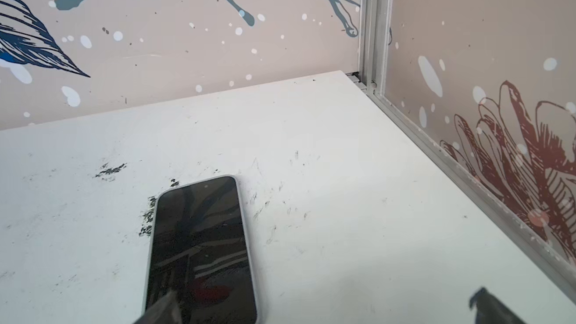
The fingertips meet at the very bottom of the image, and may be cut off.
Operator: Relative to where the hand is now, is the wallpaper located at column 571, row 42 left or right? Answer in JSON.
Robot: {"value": "right"}
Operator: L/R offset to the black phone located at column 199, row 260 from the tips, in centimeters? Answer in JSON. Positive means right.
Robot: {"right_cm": -9.9}
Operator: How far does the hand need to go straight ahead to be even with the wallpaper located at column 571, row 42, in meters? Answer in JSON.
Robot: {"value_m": 0.178}
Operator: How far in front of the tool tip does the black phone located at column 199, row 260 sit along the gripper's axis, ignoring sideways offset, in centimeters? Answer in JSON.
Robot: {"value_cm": 10.2}
